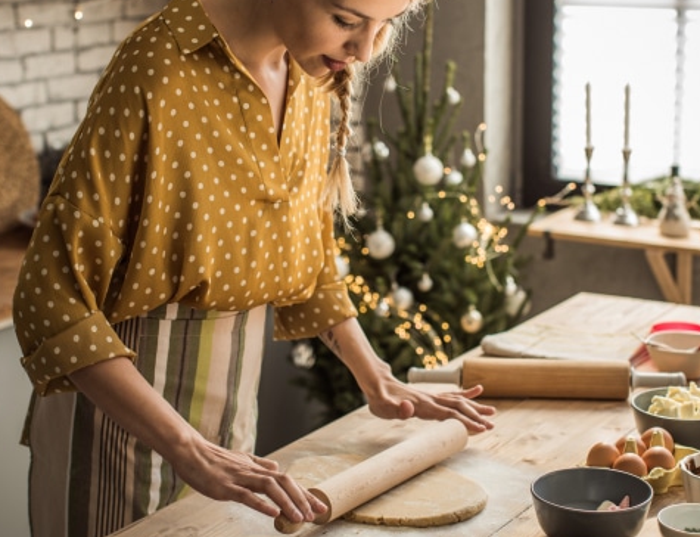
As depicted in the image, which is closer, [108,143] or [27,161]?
[108,143]

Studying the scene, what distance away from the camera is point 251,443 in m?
2.19

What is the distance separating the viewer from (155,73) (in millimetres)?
1771

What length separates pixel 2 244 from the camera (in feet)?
11.9

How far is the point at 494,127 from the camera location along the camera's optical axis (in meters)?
4.11

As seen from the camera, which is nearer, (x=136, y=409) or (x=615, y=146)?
(x=136, y=409)

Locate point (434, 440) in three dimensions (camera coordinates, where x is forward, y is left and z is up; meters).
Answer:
(1.88, -0.13, -0.26)

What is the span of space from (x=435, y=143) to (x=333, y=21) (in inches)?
82.0

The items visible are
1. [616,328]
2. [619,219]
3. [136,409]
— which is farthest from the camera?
[619,219]

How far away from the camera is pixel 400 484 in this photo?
1823 millimetres

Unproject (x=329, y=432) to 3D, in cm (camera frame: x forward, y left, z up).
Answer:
(207, 3, -27)

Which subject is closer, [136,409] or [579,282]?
[136,409]

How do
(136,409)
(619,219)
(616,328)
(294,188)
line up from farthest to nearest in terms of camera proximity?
1. (619,219)
2. (616,328)
3. (294,188)
4. (136,409)

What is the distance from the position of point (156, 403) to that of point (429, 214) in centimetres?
205

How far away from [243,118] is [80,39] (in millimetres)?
2276

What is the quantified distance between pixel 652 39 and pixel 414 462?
2508 mm

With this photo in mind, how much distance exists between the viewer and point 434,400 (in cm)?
199

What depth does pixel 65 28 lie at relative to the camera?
3.93 metres

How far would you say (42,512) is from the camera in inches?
84.1

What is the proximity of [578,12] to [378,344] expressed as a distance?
1302mm

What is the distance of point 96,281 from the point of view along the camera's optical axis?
5.64 ft

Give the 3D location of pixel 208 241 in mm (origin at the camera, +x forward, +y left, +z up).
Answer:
(1823, 206, 40)

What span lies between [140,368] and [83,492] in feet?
0.81
